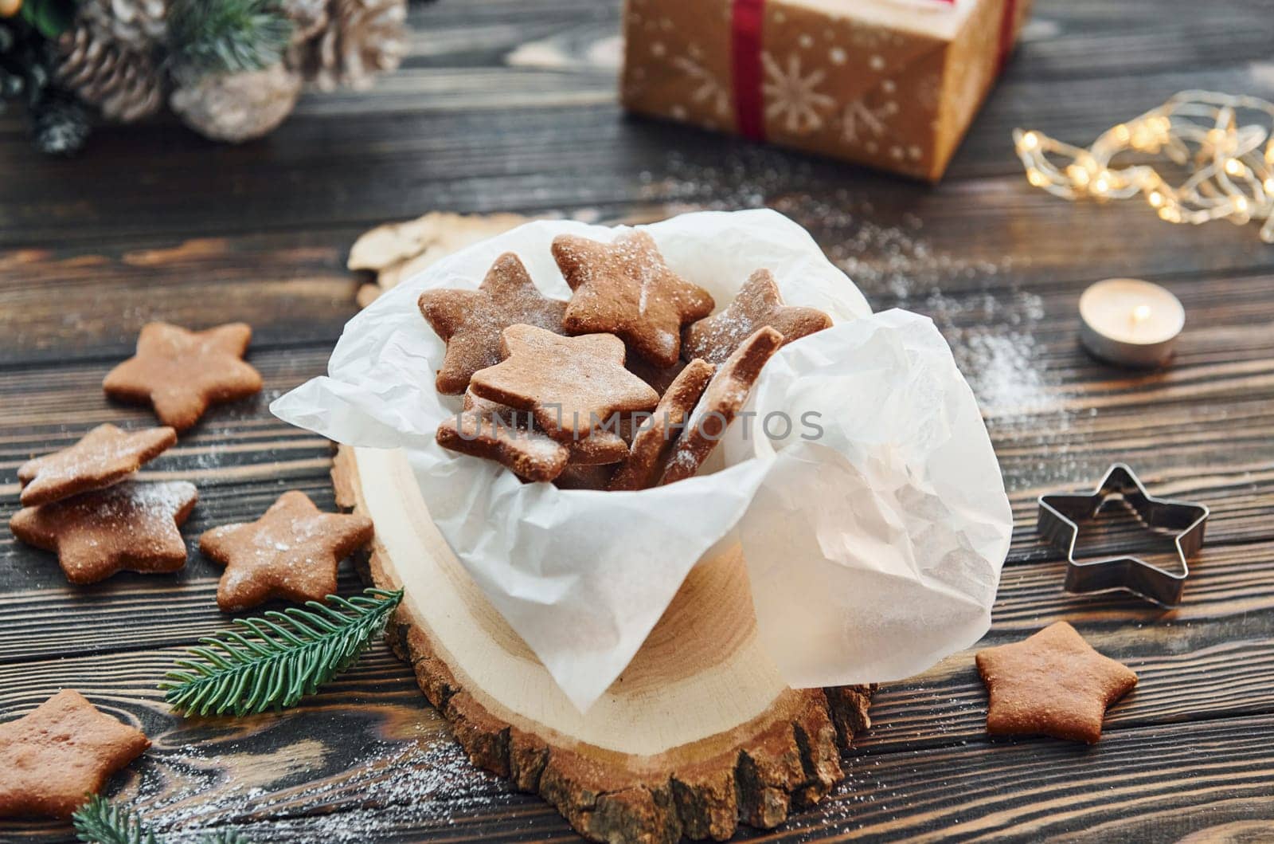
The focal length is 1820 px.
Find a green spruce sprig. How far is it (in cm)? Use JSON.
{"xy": [277, 656], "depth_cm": 58.1}
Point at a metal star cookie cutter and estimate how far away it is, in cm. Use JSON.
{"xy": [1124, 567], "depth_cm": 61.2}
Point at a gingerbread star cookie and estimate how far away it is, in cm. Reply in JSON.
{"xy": [112, 529], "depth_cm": 62.0}
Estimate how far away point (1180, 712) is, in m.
0.588
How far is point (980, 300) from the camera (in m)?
0.737
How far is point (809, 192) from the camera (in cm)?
78.8
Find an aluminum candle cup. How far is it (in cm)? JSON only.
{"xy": [1131, 321], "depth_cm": 70.6}
